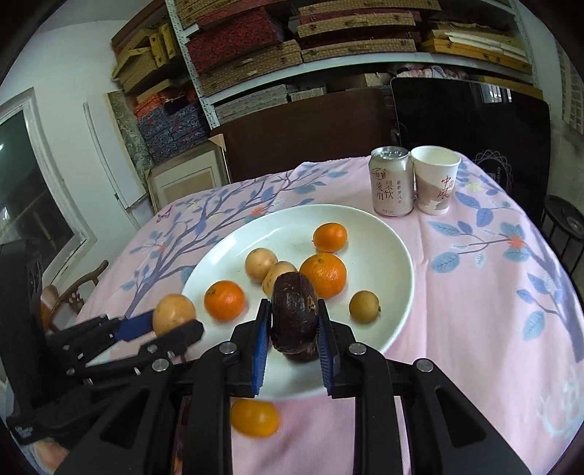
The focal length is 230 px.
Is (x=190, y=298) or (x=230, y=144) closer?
(x=190, y=298)

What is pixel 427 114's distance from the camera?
694mm

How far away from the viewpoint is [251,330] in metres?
0.091

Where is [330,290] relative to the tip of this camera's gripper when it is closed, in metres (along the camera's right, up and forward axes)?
(0.033, -0.002, 0.076)

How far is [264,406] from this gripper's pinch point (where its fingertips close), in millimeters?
83

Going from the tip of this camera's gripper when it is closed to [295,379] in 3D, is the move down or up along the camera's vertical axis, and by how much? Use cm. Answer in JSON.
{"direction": "down", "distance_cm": 6.9}

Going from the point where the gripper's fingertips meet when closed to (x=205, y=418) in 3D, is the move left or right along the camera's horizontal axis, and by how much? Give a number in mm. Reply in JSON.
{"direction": "left", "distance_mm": 24}

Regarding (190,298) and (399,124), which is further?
(399,124)

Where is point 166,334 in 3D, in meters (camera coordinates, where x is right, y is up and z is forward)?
(-0.086, -0.058, 0.127)

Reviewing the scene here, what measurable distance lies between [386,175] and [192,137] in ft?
4.264

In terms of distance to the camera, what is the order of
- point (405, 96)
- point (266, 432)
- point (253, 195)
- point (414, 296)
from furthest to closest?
point (405, 96) > point (253, 195) > point (414, 296) > point (266, 432)

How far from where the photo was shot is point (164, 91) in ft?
3.437

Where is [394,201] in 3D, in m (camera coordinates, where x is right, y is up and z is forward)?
(0.139, 0.066, 0.283)

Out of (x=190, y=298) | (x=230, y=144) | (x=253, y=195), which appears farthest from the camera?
(x=230, y=144)

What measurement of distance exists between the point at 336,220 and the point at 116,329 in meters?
0.279

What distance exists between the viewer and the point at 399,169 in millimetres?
255

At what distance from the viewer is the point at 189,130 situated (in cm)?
112.7

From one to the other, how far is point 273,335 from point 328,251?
17.0 centimetres

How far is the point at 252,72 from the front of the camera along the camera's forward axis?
804mm

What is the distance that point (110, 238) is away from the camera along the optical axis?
1.039 m

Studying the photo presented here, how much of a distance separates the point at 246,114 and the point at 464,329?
4.002 ft

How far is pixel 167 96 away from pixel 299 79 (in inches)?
35.83

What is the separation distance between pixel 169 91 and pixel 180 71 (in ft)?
0.525

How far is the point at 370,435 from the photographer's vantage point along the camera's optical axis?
39 millimetres

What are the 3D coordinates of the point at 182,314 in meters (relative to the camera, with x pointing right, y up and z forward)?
(-0.085, -0.050, 0.152)

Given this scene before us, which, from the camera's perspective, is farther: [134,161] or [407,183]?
[134,161]

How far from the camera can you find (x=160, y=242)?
0.454 meters
